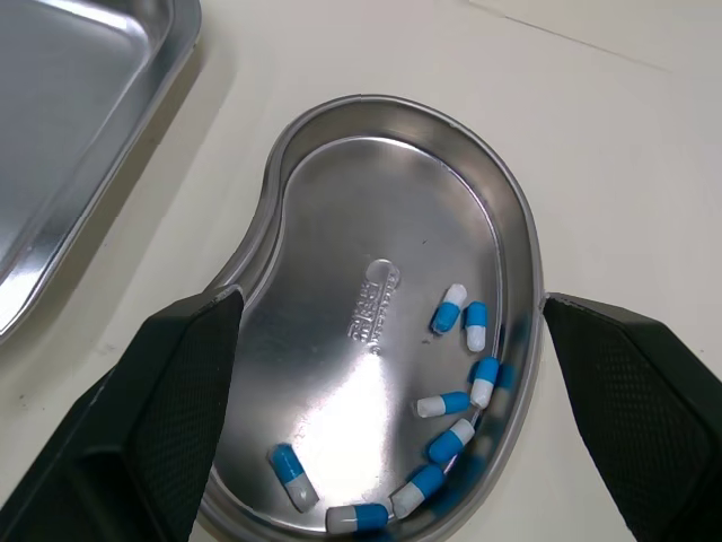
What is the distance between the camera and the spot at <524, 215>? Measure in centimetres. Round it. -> about 19 centimetres
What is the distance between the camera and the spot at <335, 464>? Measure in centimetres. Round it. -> about 15 centimetres
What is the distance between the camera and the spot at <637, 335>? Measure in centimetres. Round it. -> about 7 centimetres
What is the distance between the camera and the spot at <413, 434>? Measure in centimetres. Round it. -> about 16 centimetres
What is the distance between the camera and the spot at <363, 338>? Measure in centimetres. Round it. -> about 17 centimetres
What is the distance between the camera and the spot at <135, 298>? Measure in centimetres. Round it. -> about 16 centimetres
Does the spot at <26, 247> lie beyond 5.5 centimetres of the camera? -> yes
